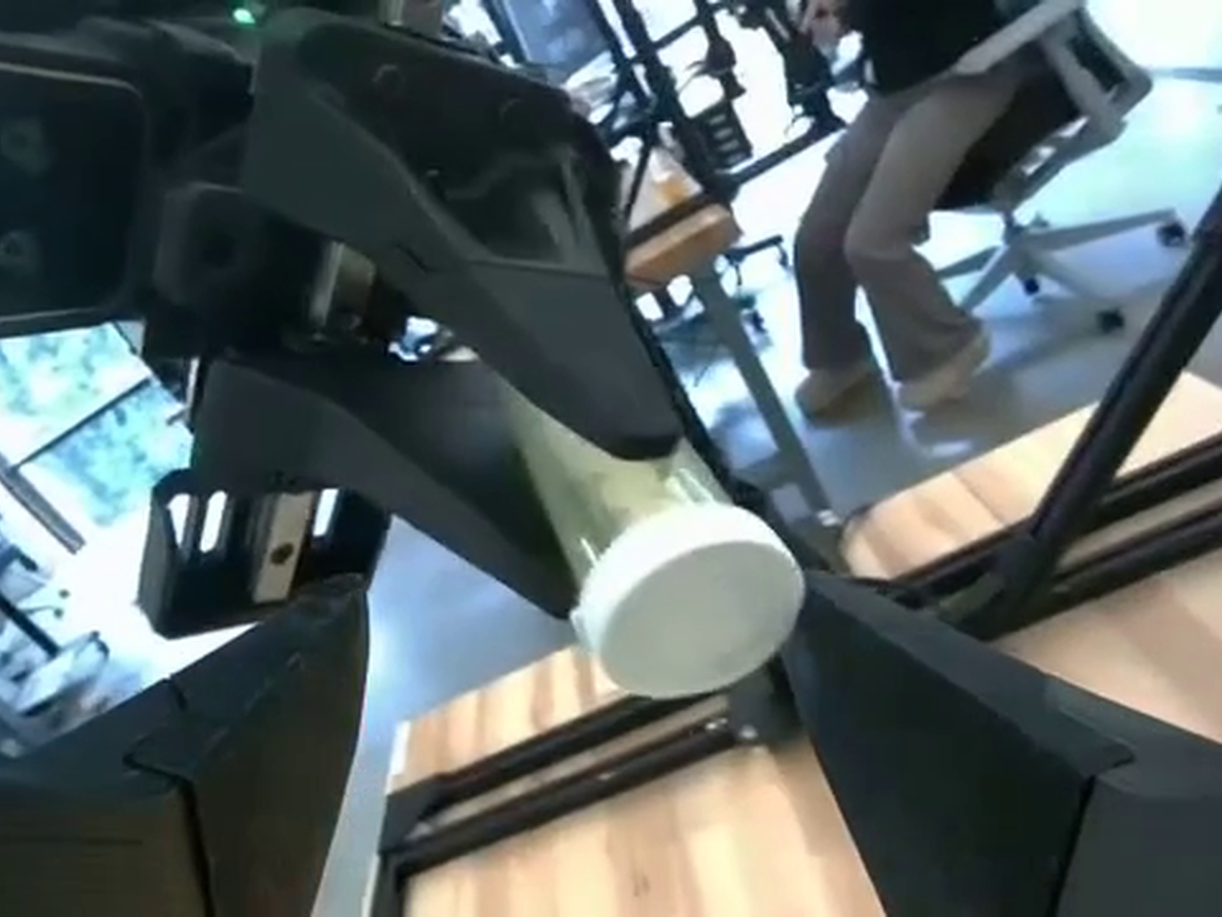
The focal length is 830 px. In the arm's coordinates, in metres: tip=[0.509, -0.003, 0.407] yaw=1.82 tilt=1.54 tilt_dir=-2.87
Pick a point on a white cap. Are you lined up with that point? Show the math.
White cap: at (696, 607)
Spot straight below the gripper: (572, 610)
Offset right in the picture ≈ 0.015 m
Offset up in the picture ≈ -0.009 m
Picture right, in the arm's axes = (cos(yaw), sin(yaw)) = (cos(1.82), sin(1.82)) = (-0.247, 0.969)
Picture up, in the arm's axes = (-sin(yaw), cos(yaw)) = (-0.969, -0.247)
Move = offset right × picture right + offset up × picture up = 0.015 × (-0.247, 0.969) + (-0.009) × (-0.969, -0.247) = (0.005, 0.017) m
New position = tip + move = (0.509, -0.003) + (0.005, 0.017) = (0.514, 0.014) m
Length of the move = √(0.005² + 0.017²) = 0.018 m
Lined up (within 0.02 m)? 0.018 < 0.02, so yes
